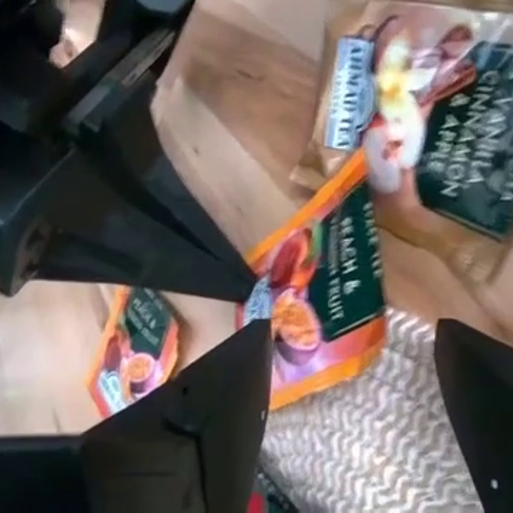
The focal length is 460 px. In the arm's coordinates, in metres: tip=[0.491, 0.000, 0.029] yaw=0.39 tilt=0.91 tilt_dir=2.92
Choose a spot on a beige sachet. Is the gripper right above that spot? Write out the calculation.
Beige sachet: at (452, 116)
Going straight down, the gripper lands at: (419, 332)
Gap right in the image ≈ 0.012 m
Gap up in the image ≈ 0.058 m
Image right, in the arm's axes = (cos(yaw), sin(yaw)) = (cos(0.39), sin(0.39)) = (0.925, 0.380)
Image up, in the arm's axes = (-sin(yaw), cos(yaw)) = (-0.380, 0.925)
Move = gap right × image right + gap up × image up = 0.012 × (0.925, 0.380) + 0.058 × (-0.380, 0.925) = (-0.011, 0.058) m
New position = tip + move = (0.491, 0.000) + (-0.011, 0.058) = (0.480, 0.058) m
Distance to move = √((-0.011)² + 0.058²) = 0.059 m
Lined up (within 0.02 m)? 0.059 ≥ 0.02, so no
